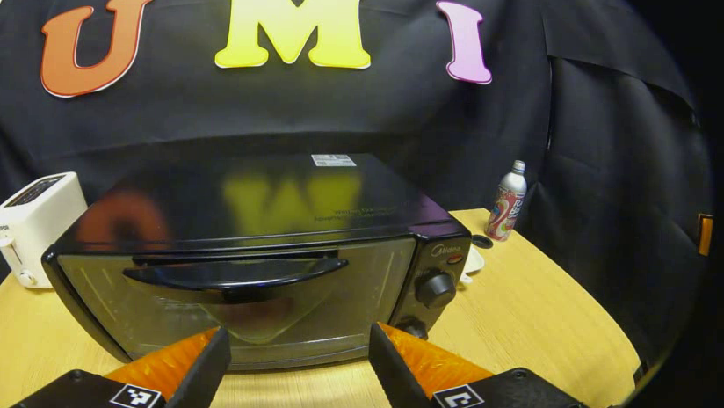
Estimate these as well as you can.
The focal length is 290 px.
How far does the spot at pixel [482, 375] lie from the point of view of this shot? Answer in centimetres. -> 8.6 cm
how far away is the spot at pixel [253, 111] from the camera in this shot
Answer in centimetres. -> 48.7 cm
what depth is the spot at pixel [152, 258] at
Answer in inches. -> 4.7 in
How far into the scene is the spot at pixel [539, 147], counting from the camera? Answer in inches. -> 33.4 in
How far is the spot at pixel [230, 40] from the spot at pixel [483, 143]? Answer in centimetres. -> 69.4 cm
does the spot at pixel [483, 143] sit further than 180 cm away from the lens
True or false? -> False
